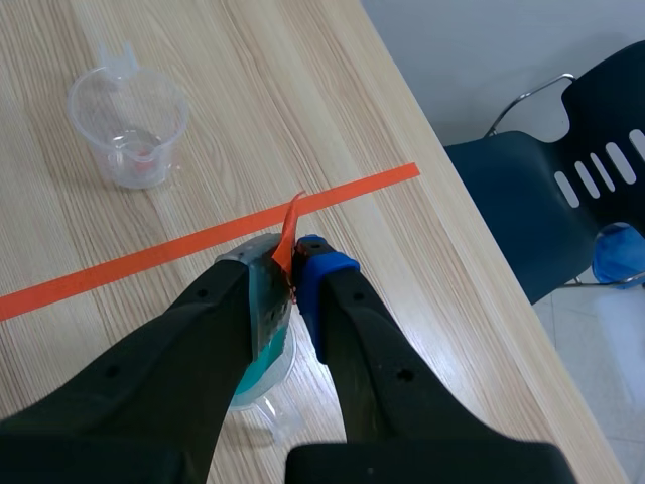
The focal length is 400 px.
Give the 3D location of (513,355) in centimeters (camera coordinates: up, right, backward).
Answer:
(-15.3, 24.4, -51.7)

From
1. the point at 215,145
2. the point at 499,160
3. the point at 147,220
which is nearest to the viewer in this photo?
the point at 147,220

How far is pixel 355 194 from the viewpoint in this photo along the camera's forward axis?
1.640 ft

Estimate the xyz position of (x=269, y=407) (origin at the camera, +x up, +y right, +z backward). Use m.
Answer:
(-0.165, -0.058, -0.387)

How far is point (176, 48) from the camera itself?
468mm

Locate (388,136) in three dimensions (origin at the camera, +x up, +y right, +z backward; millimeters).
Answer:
(144, 83, -549)

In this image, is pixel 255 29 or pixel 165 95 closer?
pixel 165 95

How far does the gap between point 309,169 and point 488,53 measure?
80.1 cm

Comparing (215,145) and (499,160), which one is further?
(499,160)

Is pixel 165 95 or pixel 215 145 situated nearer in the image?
pixel 165 95

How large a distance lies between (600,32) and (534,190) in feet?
1.29

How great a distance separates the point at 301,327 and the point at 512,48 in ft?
3.12

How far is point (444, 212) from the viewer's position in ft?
1.79

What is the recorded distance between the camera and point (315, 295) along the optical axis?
10.5 centimetres

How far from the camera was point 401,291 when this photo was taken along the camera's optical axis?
0.48m

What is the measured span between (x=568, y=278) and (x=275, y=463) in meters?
0.96

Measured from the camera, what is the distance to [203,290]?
92 millimetres

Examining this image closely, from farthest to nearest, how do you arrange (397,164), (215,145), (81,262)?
1. (397,164)
2. (215,145)
3. (81,262)

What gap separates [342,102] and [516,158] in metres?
0.75

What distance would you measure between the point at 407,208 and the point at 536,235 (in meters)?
0.67

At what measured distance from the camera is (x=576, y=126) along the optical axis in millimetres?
1046

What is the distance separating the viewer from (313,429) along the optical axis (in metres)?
0.40

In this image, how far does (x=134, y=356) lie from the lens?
6.7 cm
